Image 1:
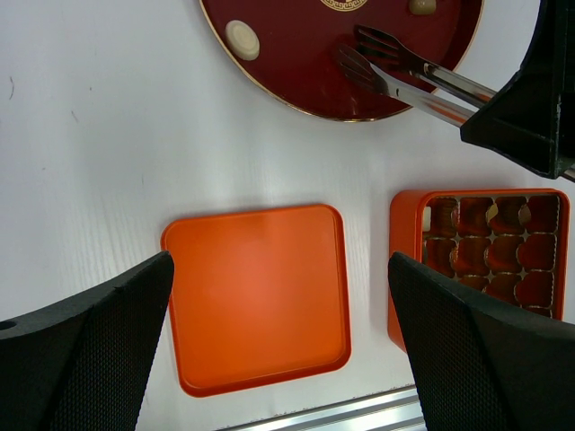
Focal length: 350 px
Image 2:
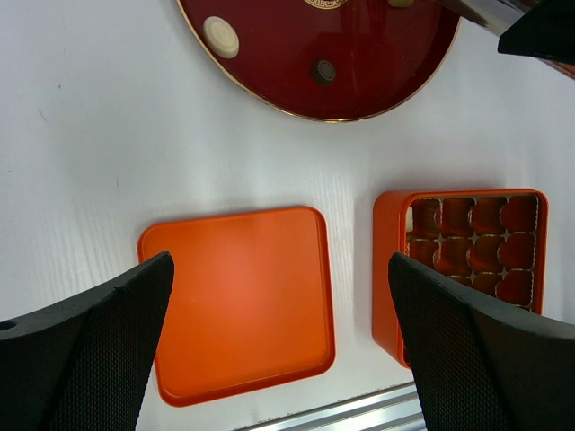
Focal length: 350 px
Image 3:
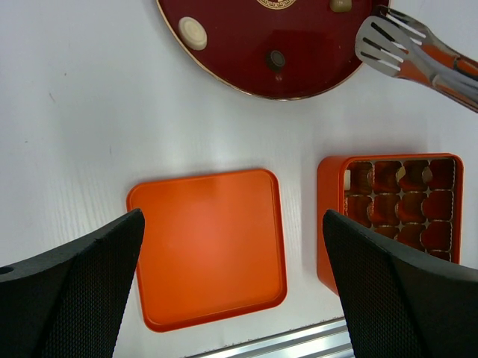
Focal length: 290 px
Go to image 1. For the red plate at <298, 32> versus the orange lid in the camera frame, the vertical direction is up.
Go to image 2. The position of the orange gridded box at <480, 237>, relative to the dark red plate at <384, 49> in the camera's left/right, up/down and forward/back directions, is 10.4 cm right, 19.9 cm down and 0.5 cm forward.
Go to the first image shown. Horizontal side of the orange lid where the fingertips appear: right
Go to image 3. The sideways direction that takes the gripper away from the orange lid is right.
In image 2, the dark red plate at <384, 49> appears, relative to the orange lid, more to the right.
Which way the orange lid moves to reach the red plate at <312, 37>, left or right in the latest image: right.
